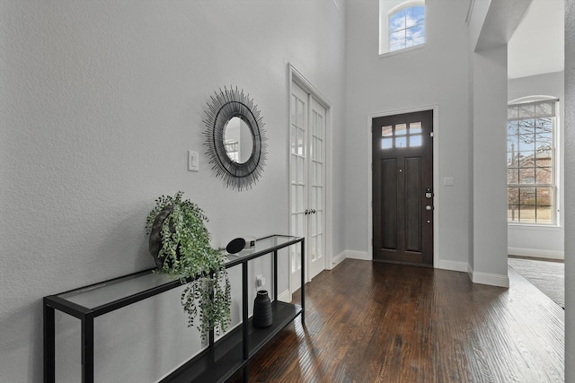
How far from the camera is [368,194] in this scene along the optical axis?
13.9 feet

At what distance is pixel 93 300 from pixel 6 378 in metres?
0.32

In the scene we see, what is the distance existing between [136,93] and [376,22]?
4.27m

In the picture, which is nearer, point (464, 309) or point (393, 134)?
point (464, 309)

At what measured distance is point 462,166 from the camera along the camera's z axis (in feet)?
12.0

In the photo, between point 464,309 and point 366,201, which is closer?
point 464,309

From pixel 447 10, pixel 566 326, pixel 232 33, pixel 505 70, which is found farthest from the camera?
pixel 447 10

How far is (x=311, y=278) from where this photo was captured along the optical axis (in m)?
3.24

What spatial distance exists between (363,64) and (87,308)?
15.2 ft

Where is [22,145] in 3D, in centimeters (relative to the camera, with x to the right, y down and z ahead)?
(-88, -15, 91)

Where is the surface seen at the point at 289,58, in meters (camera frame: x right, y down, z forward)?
(0.02, -1.30, 2.66)

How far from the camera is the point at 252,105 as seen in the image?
6.92ft

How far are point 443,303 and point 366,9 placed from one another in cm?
433

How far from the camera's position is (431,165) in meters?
3.86

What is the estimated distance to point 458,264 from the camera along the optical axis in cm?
368

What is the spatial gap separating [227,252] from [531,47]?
5.29 meters

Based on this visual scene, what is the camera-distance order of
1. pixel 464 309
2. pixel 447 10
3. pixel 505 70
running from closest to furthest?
pixel 464 309 < pixel 505 70 < pixel 447 10

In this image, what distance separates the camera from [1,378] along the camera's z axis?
2.82 feet

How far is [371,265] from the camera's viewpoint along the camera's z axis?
3.91 m

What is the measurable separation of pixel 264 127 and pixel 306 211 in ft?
4.07

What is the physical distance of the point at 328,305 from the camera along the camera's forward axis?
2.54m

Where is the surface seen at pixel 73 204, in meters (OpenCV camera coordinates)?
(-0.82, 0.05, 1.04)

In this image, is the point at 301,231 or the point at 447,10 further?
the point at 447,10
